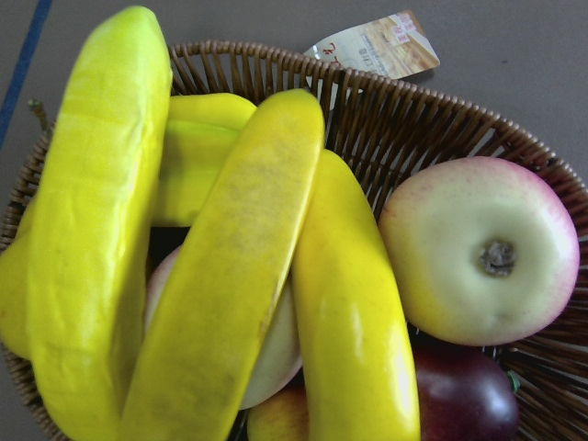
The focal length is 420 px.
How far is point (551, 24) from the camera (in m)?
0.24
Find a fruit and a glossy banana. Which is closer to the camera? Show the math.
Fruit: at (480, 238), depth: about 15.8 cm
Glossy banana: at (227, 277), depth: about 13.6 cm
Comparison: 13.6 < 15.8
Closer: glossy banana
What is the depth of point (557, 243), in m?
0.16
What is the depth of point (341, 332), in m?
0.14
